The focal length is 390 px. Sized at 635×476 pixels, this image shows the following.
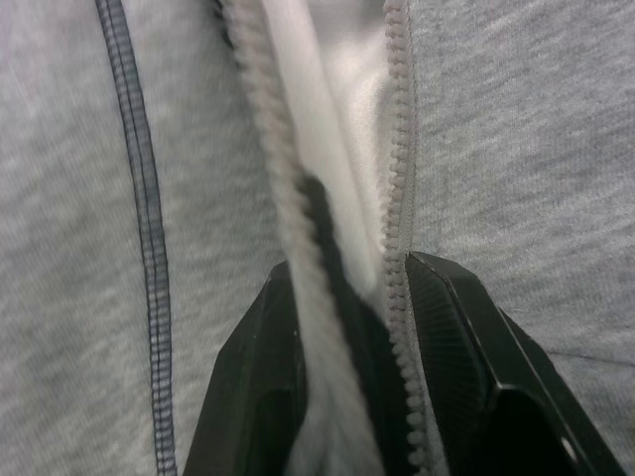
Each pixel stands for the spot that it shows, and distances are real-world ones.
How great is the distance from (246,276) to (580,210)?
0.08 m

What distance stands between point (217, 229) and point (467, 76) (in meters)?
0.08

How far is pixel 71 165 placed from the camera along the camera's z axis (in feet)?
0.33

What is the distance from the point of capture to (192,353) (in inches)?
3.63

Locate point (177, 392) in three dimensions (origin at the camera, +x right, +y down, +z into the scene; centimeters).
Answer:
(-3.3, 3.6, 9.1)

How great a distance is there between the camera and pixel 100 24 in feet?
0.34

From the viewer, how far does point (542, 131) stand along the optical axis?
0.10 m

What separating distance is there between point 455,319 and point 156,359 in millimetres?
69

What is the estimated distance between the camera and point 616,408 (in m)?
0.08

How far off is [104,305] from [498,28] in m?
0.12

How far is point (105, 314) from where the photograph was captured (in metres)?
0.10

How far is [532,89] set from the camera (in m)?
0.10

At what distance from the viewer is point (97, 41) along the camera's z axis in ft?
0.34

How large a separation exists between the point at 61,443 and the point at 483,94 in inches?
5.30

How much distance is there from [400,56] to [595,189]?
60 millimetres

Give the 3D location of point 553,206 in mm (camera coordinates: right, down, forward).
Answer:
(55, -8, 91)

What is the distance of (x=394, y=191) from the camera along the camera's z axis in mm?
104

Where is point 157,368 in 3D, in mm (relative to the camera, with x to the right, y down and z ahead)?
(-38, 31, 93)
